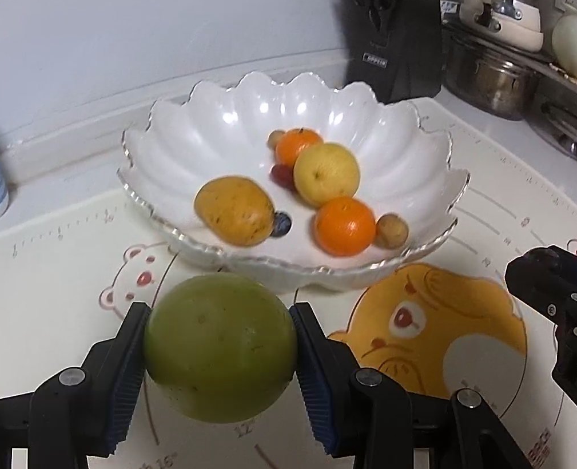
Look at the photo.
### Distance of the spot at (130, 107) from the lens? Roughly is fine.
The spot at (130, 107) lies at roughly 36 cm from the camera.

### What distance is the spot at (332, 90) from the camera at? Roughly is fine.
From the viewpoint of this photo, the spot at (332, 90) is 37 cm away.

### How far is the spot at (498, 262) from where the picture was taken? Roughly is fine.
From where the picture was taken, the spot at (498, 262) is about 29 cm away.

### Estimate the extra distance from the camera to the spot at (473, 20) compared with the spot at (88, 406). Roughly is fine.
Relative to the camera, the spot at (473, 20) is deeper than the spot at (88, 406) by 42 cm.

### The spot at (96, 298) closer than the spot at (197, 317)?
No.

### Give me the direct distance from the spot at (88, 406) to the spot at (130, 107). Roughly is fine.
The estimated distance from the spot at (130, 107) to the spot at (88, 406) is 38 cm.

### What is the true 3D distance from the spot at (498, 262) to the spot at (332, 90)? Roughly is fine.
Measured in 3D, the distance from the spot at (498, 262) to the spot at (332, 90) is 25 cm.

